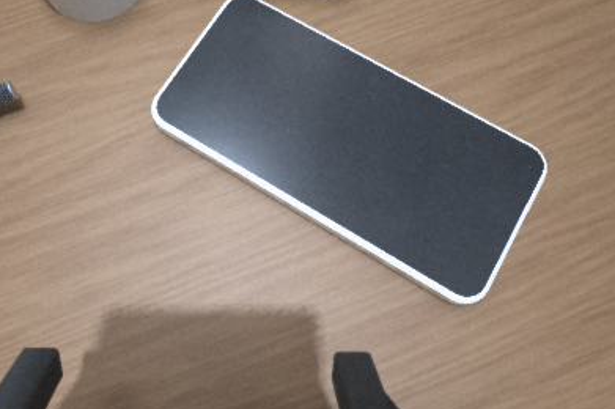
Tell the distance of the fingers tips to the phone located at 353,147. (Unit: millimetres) Approximately 104 millimetres.
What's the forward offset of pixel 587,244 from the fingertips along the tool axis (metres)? Approximately 0.071 metres.
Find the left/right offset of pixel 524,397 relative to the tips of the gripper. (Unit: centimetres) 10.8 centimetres to the right.
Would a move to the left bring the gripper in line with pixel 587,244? No.
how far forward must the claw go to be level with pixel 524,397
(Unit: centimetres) Approximately 3.9 centimetres.
